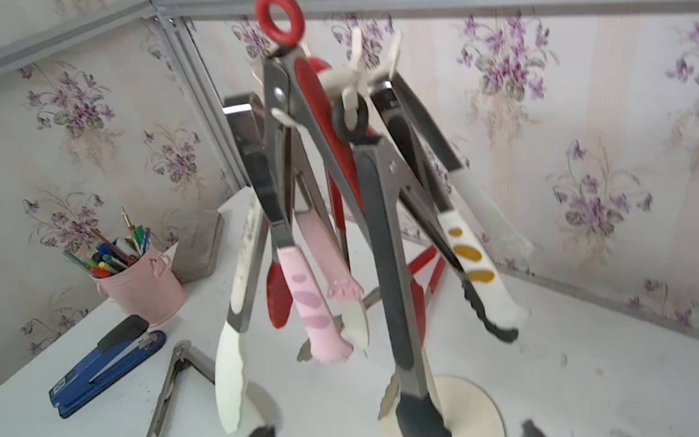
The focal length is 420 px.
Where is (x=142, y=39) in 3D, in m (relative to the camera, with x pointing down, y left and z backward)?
(-0.311, 0.381, -0.818)

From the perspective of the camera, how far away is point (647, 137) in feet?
1.420

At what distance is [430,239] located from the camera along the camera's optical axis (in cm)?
25.5

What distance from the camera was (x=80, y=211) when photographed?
32.06 inches

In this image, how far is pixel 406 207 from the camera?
0.741 ft

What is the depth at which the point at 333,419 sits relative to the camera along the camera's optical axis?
523mm

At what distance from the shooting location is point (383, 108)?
21.2 cm

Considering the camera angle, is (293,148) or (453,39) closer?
(293,148)

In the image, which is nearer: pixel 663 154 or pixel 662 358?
pixel 663 154

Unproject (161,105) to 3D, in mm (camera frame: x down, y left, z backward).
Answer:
(-210, 370, -871)

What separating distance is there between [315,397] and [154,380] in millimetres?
260

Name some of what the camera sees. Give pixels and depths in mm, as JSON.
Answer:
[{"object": "blue stapler", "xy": [109, 366], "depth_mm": 660}]

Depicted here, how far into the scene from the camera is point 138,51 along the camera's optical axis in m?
0.819

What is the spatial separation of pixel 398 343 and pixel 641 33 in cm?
38.3

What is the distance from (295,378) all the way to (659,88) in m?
0.543

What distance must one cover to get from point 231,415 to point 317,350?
91 mm

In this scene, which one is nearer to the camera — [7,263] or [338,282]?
[338,282]

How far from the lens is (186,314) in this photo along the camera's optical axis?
0.730 m
